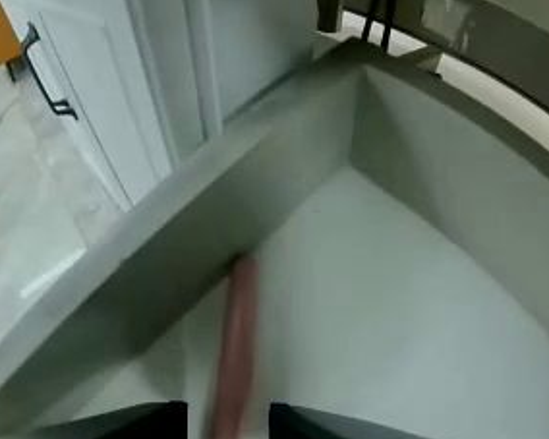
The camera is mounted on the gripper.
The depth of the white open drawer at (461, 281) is one hundred thirteen millimetres.
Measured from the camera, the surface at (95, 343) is eighty-one millimetres away.
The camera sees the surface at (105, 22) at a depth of eighty-eight millimetres.
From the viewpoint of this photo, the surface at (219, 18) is eighty-four millimetres away.
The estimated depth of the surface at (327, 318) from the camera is one hundred ten millimetres.
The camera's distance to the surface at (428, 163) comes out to one hundred nine millimetres.
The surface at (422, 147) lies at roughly one hundred seven millimetres from the camera.
